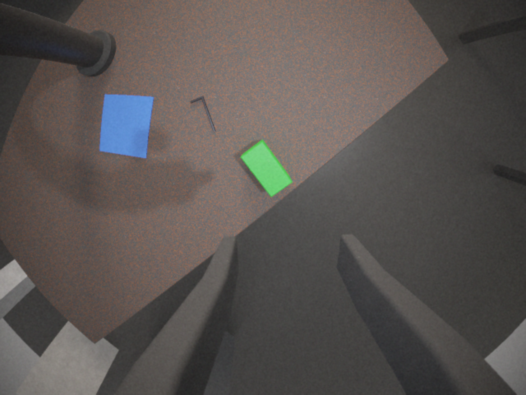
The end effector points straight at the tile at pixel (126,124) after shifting 25.2 cm left and 7.4 cm up.
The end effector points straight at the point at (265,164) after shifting 1.0 cm left and 0.1 cm up.
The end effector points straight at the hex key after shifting 10.2 cm left and 8.4 cm up.
